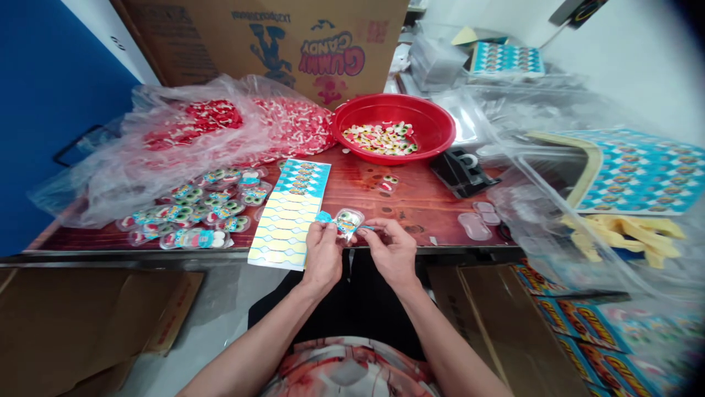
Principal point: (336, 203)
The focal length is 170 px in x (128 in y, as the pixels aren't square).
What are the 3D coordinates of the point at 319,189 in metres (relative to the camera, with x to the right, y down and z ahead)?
(-0.041, -0.043, 0.409)

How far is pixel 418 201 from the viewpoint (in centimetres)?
42.6

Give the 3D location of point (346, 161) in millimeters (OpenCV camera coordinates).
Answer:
(28, -154, 488)

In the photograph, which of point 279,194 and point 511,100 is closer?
point 279,194

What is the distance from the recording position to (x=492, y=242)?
378 millimetres

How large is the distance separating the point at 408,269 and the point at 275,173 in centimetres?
40.6

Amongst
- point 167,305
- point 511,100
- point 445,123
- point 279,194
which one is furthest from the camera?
point 167,305

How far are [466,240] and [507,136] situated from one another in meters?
0.420

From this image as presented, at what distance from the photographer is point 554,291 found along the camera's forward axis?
360 millimetres

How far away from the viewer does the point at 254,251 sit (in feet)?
1.085

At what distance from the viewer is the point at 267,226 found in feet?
1.138

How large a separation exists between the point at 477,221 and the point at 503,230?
0.065 meters

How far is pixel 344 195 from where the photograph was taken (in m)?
0.424

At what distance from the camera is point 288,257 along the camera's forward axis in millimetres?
315

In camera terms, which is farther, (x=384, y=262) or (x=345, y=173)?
(x=345, y=173)

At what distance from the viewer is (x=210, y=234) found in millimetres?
336

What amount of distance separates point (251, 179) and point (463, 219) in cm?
50.0

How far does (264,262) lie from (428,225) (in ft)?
1.173

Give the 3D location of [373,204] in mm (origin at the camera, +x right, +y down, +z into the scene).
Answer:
(90, 6, 414)

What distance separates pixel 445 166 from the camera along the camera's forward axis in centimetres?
42.9

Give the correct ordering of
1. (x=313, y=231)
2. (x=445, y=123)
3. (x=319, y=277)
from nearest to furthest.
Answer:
(x=319, y=277)
(x=313, y=231)
(x=445, y=123)

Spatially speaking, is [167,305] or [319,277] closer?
[319,277]

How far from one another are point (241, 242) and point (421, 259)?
0.860 meters
